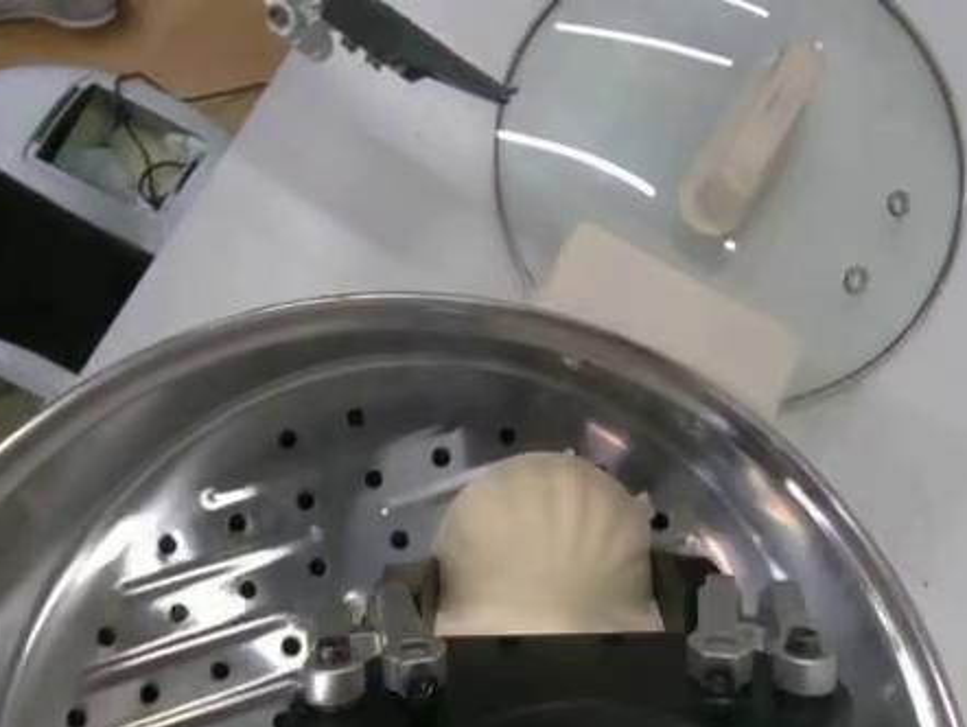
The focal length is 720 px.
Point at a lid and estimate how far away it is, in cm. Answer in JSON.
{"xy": [727, 128], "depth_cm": 37.2}
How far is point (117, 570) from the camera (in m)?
0.24
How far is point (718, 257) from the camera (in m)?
0.43
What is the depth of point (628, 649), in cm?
16.0
